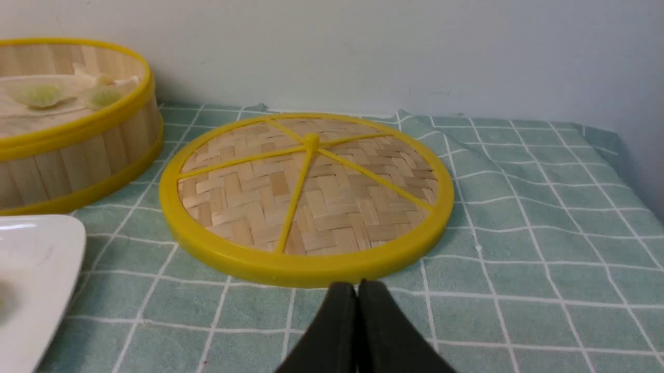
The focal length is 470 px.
Seen from the camera, which is farther off, pixel [425, 32] or pixel [488, 329]?
=> pixel [425, 32]
Which is closer to where the photo was taken from, pixel [513, 115] or pixel [17, 283]?
=> pixel [17, 283]
In this image, which is closer: pixel [127, 341] or pixel [299, 61]?
=> pixel [127, 341]
I'd like the distance from the camera to pixel [258, 278]. (in meters) Digits only.
=> 0.317
Distance, pixel [258, 278] to pixel [425, 32], in meters? Digits only.
=> 0.347
